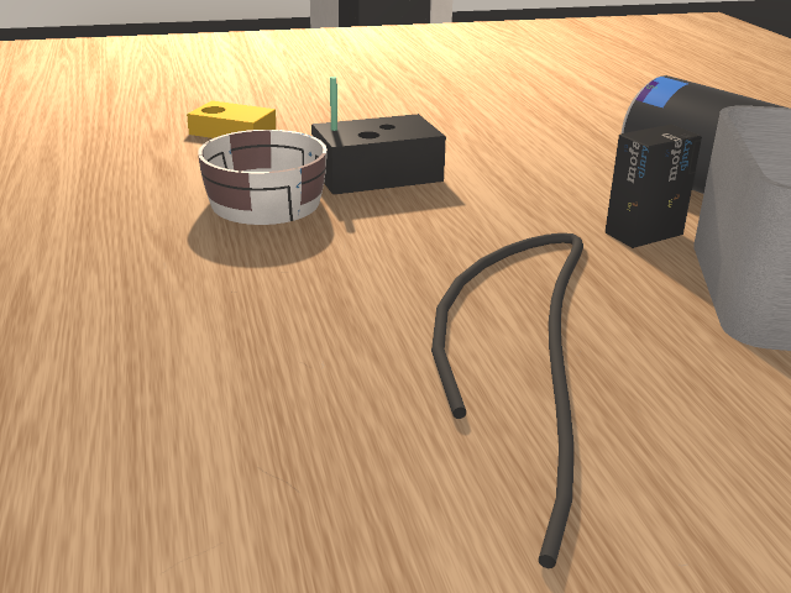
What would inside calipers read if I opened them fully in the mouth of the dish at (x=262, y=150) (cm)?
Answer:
8.3
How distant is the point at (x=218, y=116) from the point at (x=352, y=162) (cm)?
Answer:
16.4
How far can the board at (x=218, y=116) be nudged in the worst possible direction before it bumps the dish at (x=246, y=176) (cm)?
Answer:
8.1
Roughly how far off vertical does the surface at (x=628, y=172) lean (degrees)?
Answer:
0
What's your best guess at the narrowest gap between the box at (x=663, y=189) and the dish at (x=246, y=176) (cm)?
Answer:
19.3
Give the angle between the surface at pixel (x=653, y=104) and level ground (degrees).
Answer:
49
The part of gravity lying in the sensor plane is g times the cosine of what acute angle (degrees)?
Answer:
29
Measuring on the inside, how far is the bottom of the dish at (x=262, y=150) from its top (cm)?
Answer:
3.6
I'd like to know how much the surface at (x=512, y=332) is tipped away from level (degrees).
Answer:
0
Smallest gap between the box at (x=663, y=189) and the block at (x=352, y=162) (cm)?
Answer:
13.7
